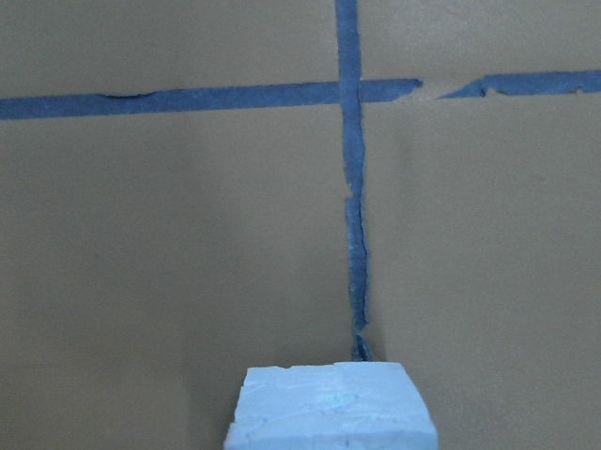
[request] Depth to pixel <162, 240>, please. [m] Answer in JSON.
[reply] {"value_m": 0.195}
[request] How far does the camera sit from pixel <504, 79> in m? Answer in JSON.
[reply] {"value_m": 0.196}
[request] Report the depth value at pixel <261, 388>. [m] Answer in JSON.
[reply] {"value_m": 0.157}
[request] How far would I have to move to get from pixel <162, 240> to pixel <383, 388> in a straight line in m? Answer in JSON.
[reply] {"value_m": 0.112}
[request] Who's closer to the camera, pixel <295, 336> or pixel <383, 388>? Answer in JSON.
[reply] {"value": "pixel <383, 388>"}
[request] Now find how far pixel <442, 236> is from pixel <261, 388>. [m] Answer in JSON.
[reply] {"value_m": 0.101}
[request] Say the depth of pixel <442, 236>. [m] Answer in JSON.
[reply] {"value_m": 0.194}
